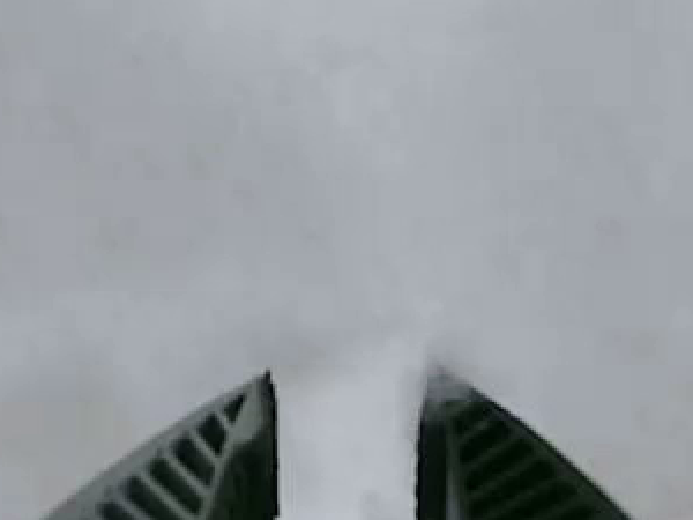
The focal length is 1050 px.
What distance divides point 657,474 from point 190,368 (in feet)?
0.215

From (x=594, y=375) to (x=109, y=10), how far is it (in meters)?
0.081

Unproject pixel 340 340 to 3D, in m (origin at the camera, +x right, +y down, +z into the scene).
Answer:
(-0.001, 0.011, 0.144)

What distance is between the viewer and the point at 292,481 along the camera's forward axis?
0.147m

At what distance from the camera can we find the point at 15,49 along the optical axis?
0.448 ft

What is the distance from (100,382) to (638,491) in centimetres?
7.5

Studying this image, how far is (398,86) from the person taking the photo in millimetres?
138

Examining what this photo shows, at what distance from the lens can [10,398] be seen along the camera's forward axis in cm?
14.5

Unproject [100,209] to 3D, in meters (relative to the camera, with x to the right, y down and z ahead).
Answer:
(-0.033, -0.007, 0.141)

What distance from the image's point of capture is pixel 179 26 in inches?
5.36

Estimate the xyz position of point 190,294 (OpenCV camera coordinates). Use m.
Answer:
(-0.021, 0.005, 0.143)

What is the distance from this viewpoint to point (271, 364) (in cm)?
14.5

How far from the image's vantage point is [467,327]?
14.4cm

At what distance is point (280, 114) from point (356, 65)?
12mm

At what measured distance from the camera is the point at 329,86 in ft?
0.452

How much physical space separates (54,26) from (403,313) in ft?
0.198

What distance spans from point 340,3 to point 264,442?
57 millimetres

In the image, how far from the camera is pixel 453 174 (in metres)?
0.140
